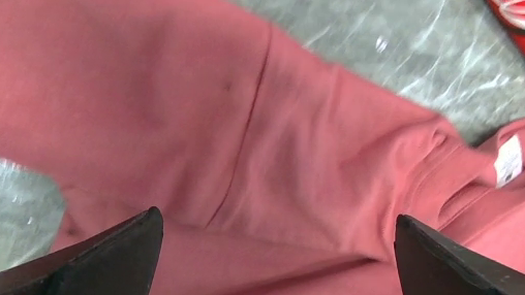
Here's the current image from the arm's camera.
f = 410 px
### Say right or left: which way should the cloth @ x=116, y=78 move to be centred horizontally in this photo?
Right

### Taking the cloth @ x=116, y=78 as the fixed target, in which direction, right or left, must the white label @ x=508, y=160 travel within the frame?
Left

### depth check: moving the cloth @ x=116, y=78 to the white label, does it go closer to the camera or farther from it?
Farther

### With the white label as the fixed target, is the cloth @ x=116, y=78 moved down or up in the image?
Down

